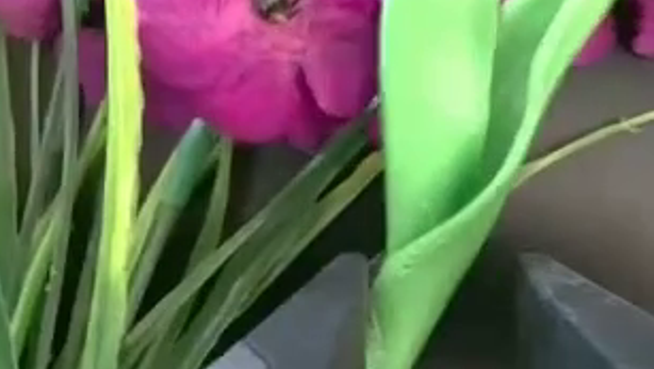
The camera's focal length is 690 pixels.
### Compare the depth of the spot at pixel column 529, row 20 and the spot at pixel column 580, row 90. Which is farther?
My answer is the spot at pixel column 580, row 90.

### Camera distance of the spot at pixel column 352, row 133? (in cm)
Its depth is about 10.9 centimetres.

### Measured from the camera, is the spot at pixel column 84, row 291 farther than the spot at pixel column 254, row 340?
yes

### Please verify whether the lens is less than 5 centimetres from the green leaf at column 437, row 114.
no

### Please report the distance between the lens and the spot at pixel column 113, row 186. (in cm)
10.4 centimetres.

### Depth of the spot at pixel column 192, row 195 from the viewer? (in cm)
The depth is 12.0 centimetres.

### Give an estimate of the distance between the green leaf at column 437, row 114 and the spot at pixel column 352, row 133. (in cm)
Looks like 2.1 centimetres.

